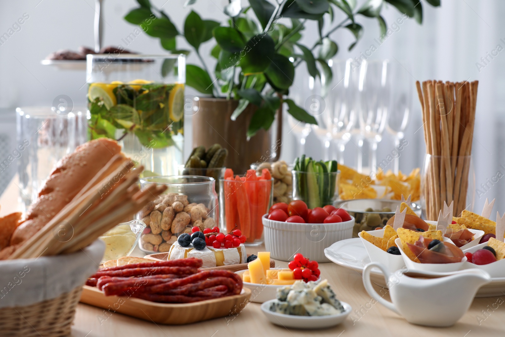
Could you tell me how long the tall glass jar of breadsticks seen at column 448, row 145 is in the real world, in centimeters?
23 centimeters.
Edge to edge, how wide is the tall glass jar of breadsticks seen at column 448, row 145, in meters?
0.07 meters.
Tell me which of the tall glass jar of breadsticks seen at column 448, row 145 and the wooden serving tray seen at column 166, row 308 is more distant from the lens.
The tall glass jar of breadsticks.
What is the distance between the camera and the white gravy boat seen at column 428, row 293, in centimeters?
90 centimeters.
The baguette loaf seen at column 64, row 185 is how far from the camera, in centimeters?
91 centimeters.
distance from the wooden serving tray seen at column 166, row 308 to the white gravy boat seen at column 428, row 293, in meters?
0.30 meters.
